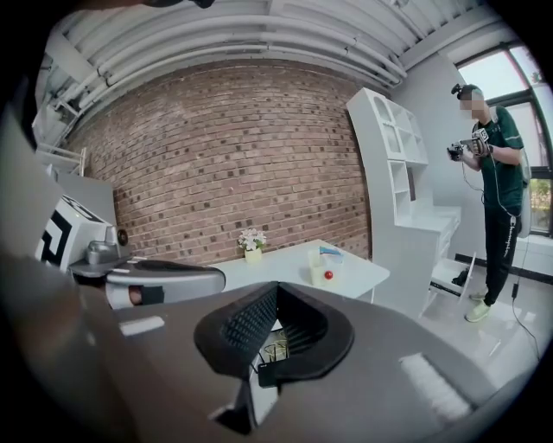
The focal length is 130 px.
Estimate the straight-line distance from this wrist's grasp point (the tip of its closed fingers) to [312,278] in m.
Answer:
0.39

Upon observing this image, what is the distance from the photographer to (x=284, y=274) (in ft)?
1.88

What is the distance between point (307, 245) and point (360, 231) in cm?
60.8

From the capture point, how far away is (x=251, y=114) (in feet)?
2.64

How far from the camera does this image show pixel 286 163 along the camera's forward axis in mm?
895

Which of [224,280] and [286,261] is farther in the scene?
[286,261]

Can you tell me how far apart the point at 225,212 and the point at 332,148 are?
0.98m

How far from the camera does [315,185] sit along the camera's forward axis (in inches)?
37.73

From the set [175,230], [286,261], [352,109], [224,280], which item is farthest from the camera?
[352,109]

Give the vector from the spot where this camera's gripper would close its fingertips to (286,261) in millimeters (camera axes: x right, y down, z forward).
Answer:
(48, 178, 589)

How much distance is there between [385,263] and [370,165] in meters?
0.85

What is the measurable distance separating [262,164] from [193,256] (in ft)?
2.66

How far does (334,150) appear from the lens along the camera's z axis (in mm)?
971

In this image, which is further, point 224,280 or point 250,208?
point 250,208

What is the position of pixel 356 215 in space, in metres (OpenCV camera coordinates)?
(0.693, -0.041, 1.067)

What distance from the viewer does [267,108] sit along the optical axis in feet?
2.70

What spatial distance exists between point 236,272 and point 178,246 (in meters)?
0.50

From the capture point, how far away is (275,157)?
87.3cm

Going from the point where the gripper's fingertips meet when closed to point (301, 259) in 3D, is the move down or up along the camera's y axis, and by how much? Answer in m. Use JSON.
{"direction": "down", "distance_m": 0.164}

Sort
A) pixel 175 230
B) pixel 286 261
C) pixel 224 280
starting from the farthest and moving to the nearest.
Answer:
pixel 175 230, pixel 286 261, pixel 224 280

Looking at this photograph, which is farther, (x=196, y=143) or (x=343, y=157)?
(x=343, y=157)

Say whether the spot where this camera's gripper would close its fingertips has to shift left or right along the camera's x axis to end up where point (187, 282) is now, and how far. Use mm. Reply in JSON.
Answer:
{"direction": "left", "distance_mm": 68}

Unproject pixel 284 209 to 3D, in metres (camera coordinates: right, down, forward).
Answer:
(0.041, -0.069, 0.921)

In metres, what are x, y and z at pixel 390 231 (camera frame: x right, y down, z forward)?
(0.892, 0.094, 0.849)

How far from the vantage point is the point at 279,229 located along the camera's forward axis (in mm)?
926

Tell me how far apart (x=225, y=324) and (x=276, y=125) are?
1098 mm

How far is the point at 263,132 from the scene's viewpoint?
32.99 inches
